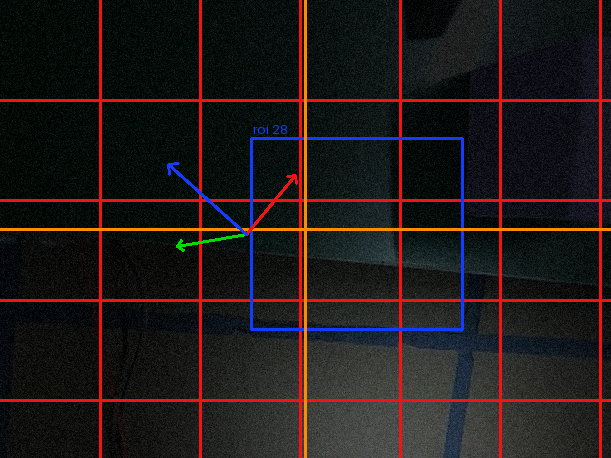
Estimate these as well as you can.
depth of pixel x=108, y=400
30.8 cm.
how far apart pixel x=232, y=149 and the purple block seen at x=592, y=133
12.2 cm.
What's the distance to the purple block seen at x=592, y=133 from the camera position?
23.3 cm.
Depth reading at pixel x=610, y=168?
23.6 cm.
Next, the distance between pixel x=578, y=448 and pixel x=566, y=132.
23.9 cm.
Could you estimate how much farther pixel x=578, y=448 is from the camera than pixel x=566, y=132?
16.2 cm.
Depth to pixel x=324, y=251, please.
26.3 cm.
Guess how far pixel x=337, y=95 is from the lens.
26.3 cm.
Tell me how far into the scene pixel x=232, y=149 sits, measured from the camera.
25.0 cm.
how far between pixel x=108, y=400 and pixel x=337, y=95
17.4 cm.
